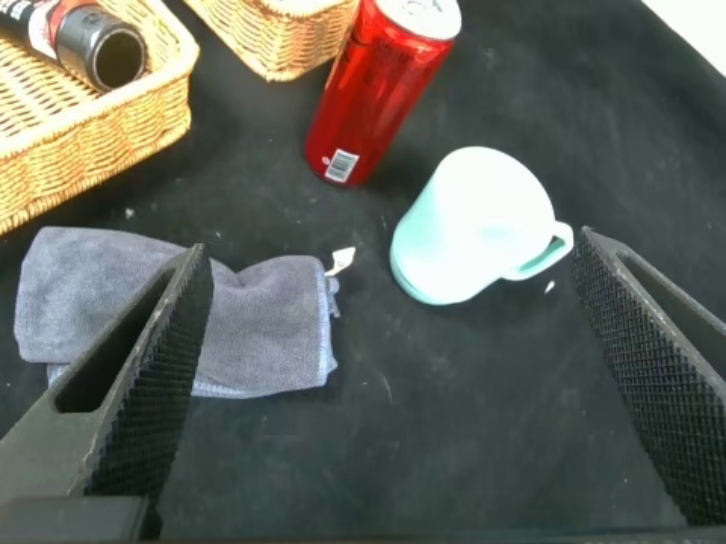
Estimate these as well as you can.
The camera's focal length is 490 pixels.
What's the depth to the spot at 304,327?
about 26.7 cm

What is the Euclidean distance between the spot at 639,355 and the spot at 691,43?
about 74.7 cm

Estimate the real-world distance between the spot at 99,176 and the spot at 672,194.
about 52.1 cm

